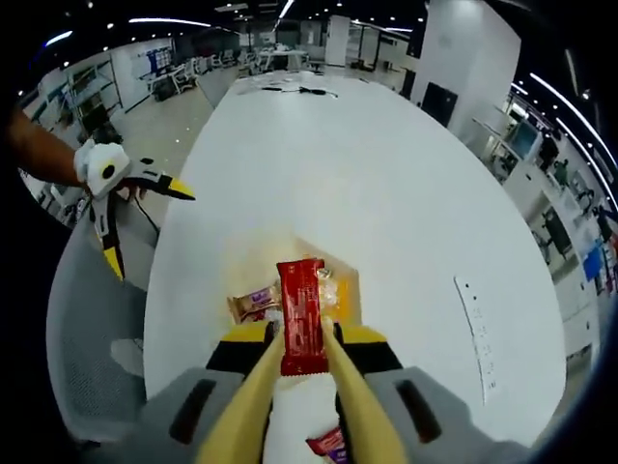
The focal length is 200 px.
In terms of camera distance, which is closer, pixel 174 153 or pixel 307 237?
pixel 307 237

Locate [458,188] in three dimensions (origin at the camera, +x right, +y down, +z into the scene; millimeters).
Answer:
(472, -143, 492)

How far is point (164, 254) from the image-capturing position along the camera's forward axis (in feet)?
1.04

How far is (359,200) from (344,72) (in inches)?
214.94

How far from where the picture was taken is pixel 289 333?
11.6cm

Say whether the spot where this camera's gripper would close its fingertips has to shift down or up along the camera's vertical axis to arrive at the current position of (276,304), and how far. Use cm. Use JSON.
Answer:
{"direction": "down", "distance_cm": 4.1}

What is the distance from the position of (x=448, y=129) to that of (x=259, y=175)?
2.73m

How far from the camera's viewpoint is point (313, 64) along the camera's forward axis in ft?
13.36

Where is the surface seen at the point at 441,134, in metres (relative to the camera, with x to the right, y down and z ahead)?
(0.659, -0.482, 0.740)

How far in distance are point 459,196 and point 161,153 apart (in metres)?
3.08

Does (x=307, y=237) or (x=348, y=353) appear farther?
(x=307, y=237)

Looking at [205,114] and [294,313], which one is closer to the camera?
[294,313]

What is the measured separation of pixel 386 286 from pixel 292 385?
21.2 centimetres

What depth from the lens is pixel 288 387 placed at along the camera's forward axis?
21.5 cm

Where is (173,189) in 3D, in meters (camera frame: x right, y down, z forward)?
(-0.206, -0.068, 0.262)

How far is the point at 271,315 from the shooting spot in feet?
0.83

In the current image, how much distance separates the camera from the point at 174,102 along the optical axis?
11.395 ft

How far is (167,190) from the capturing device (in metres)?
0.26

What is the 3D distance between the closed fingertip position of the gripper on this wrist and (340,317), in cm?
15.3

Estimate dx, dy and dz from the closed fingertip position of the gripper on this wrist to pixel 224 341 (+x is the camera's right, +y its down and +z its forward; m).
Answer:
(-0.049, -0.005, -0.047)

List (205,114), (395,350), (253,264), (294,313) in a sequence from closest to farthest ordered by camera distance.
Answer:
(294,313), (395,350), (253,264), (205,114)

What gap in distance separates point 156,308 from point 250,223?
23.5 cm

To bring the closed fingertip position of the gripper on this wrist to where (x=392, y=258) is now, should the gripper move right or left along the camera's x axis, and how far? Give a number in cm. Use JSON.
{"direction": "right", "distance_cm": 14.4}

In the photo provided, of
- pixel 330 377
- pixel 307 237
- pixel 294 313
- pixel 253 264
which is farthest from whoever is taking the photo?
pixel 307 237

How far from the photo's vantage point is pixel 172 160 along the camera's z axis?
1.97 meters

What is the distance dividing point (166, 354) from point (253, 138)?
585 mm

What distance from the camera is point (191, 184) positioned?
0.43 metres
